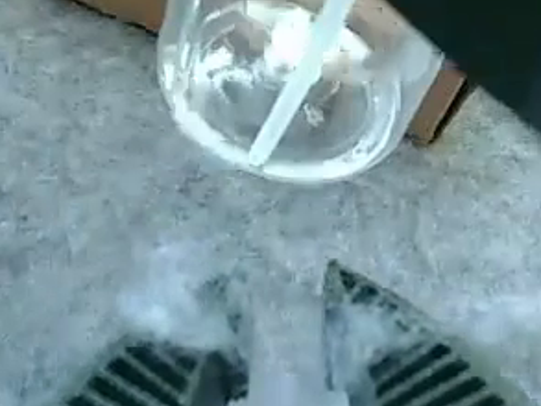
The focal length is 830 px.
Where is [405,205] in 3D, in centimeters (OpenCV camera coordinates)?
(4.3, 0.1, 26.3)

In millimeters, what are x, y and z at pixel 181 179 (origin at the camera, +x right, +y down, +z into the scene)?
(-27, -7, 250)

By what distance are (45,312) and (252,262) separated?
5.7 centimetres

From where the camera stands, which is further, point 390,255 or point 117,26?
point 117,26

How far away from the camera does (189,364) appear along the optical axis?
11.0cm

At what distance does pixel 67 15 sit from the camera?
0.931 ft

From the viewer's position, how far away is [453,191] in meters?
0.272

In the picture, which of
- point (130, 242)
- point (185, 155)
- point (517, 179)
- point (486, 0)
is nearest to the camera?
point (486, 0)

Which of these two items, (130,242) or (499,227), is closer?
(130,242)

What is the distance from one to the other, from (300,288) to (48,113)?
9.4 centimetres

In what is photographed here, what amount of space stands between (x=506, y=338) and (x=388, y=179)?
0.062 meters

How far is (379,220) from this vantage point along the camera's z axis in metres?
0.257

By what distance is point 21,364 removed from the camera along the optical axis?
0.204 metres

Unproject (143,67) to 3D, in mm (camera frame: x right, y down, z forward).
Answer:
(-42, -45, 276)

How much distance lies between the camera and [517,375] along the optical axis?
0.764ft

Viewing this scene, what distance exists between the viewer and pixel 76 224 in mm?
232

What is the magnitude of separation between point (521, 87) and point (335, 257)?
0.582ft

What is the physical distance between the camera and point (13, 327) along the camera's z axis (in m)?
0.209

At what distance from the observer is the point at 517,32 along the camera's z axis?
0.220 ft

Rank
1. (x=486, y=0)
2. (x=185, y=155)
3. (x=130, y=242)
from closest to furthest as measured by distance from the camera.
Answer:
(x=486, y=0)
(x=130, y=242)
(x=185, y=155)
